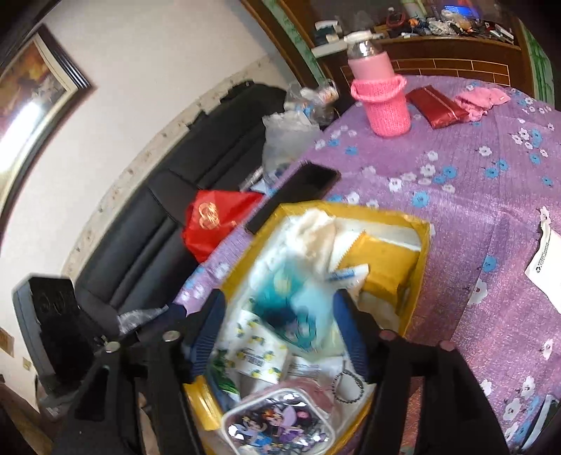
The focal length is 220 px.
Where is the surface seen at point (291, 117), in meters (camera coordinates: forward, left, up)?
(0.923, -0.057, 0.567)

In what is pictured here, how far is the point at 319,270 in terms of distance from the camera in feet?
0.69

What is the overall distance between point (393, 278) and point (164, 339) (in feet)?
0.53

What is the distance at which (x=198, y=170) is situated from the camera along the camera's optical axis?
1019 mm

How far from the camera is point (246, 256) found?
0.829 ft

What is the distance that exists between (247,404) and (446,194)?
292 millimetres

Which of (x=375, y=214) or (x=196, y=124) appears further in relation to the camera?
(x=196, y=124)

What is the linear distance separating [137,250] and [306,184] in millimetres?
980

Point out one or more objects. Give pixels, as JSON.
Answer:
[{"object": "white packet", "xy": [547, 266]}, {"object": "purple-clothed desk", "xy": [473, 196]}]

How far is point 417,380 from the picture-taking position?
116 millimetres

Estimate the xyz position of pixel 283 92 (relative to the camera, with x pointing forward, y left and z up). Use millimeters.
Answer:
(1171, -21, 930)

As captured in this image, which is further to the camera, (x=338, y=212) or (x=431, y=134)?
(x=431, y=134)

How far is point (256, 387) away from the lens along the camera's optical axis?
0.15m

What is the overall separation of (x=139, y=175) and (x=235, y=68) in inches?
38.17

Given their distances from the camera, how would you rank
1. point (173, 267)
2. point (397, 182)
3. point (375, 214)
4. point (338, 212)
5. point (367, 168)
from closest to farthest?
point (375, 214)
point (338, 212)
point (397, 182)
point (367, 168)
point (173, 267)

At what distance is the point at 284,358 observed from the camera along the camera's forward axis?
0.15 meters

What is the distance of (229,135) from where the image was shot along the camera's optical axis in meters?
1.06

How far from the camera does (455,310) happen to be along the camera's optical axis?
13.2 centimetres
